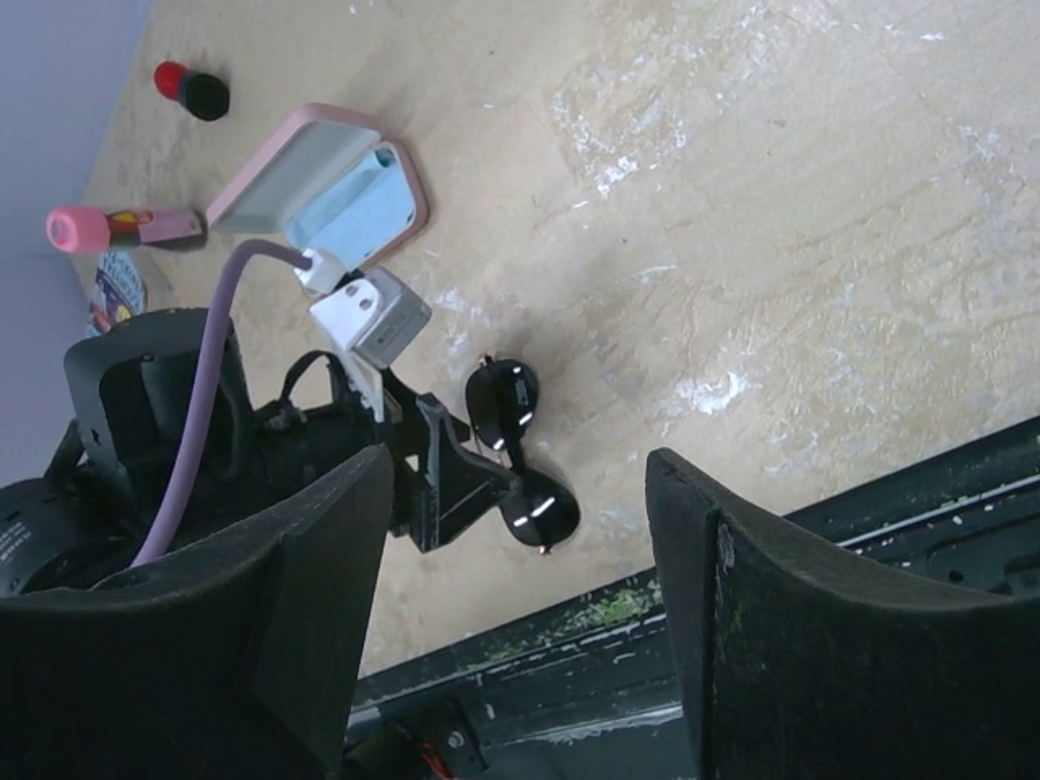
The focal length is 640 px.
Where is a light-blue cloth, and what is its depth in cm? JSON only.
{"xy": [366, 210], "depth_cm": 51.0}
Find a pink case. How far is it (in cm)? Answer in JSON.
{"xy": [322, 142], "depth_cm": 45.4}
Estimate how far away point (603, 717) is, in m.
0.470
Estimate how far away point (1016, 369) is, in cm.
29.1
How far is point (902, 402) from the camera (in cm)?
32.1
